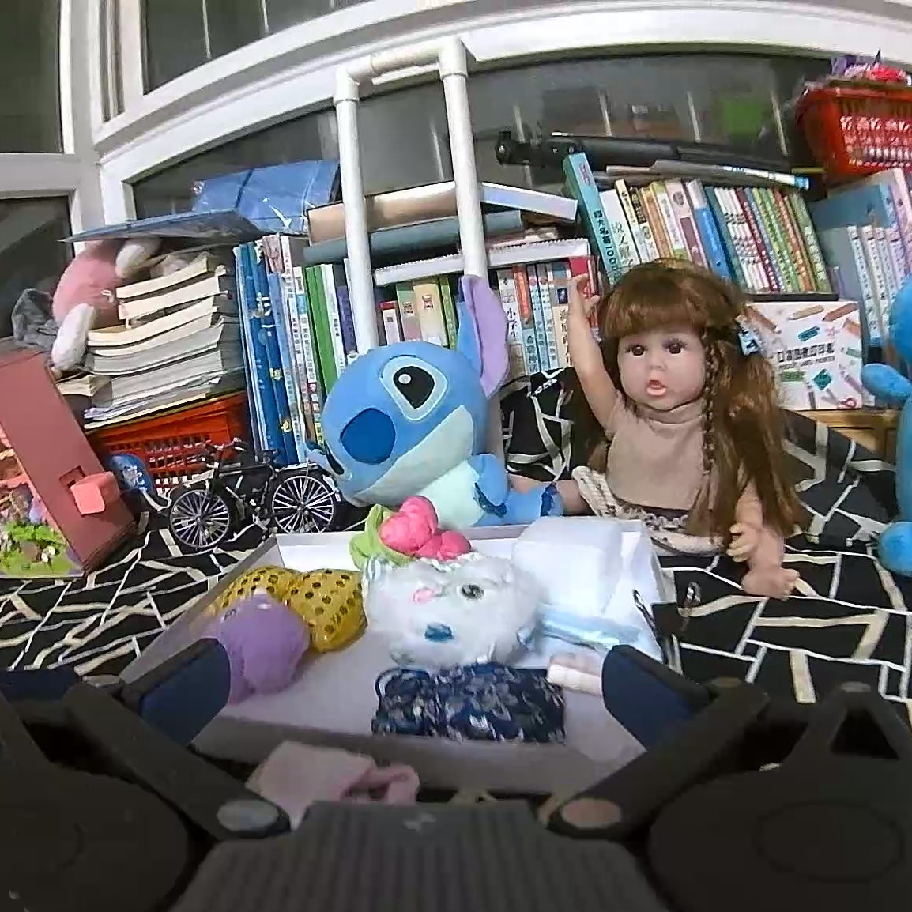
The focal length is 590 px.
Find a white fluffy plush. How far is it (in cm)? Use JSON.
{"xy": [469, 608], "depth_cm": 28.5}
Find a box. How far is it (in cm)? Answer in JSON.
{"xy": [812, 341], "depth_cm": 42.0}
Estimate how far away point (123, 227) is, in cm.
52.2
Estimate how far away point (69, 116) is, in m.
0.70
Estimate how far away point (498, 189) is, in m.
0.48
